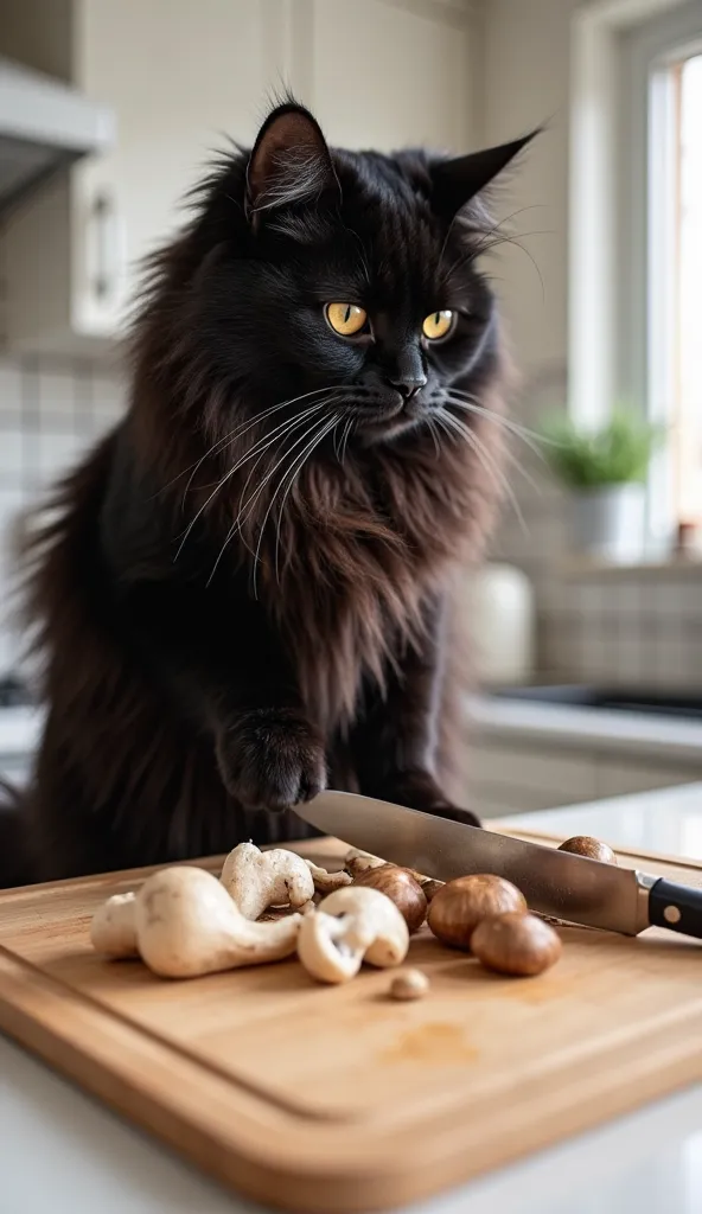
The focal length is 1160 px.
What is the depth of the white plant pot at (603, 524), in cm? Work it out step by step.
Edges: (611, 485), (611, 563)
Real span ~ 18.3 cm
Span in the image = 563 - 485 = 78 px
Distance = focal length * real span / span in the image = 1160 * 18.3 / 78 = 272.2 cm
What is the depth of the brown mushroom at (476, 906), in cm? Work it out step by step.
Edges: (432, 933), (512, 884)
Real span ~ 5.7 cm
Span in the image = sqrt((512 - 432)**2 + (933 - 884)**2) = 94 px
Distance = focal length * real span / span in the image = 1160 * 5.7 / 94 = 70.3 cm
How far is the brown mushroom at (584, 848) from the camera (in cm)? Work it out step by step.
Edges: (559, 845), (616, 861)
Real span ~ 4.3 cm
Span in the image = sqrt((616 - 559)**2 + (861 - 845)**2) = 59 px
Distance = focal length * real span / span in the image = 1160 * 4.3 / 59 = 84.5 cm
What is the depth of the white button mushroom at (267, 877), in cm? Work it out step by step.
Edges: (220, 882), (314, 882)
Real span ~ 6.2 cm
Span in the image = 314 - 220 = 94 px
Distance = focal length * real span / span in the image = 1160 * 6.2 / 94 = 76.5 cm
